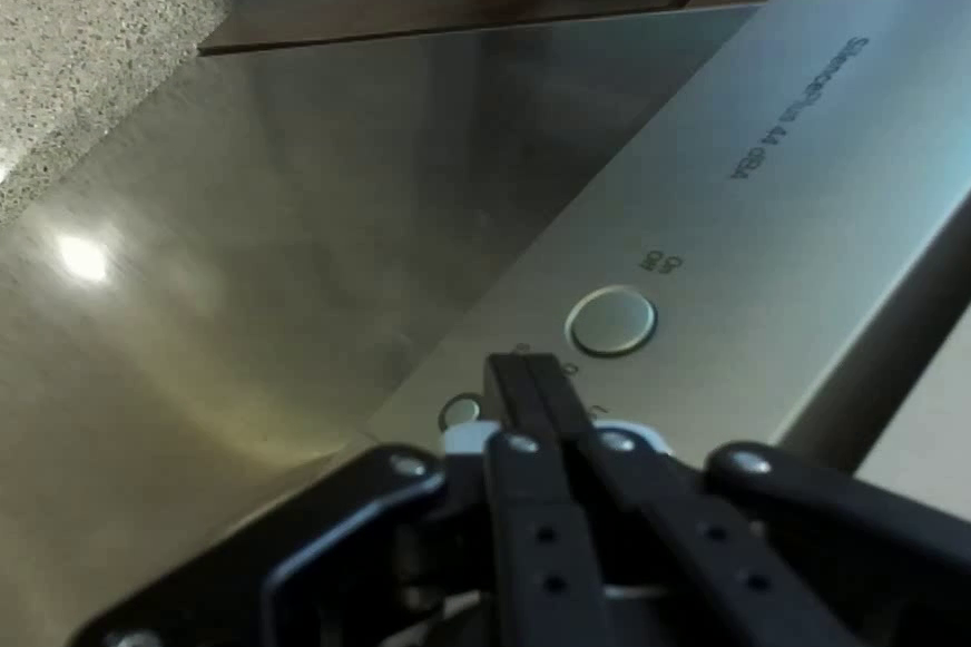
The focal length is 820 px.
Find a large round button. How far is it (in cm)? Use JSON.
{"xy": [611, 321], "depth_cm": 20.6}
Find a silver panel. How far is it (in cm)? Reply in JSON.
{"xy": [786, 222], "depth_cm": 20.3}
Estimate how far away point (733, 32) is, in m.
0.279
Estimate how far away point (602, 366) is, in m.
0.199
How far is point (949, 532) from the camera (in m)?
0.104
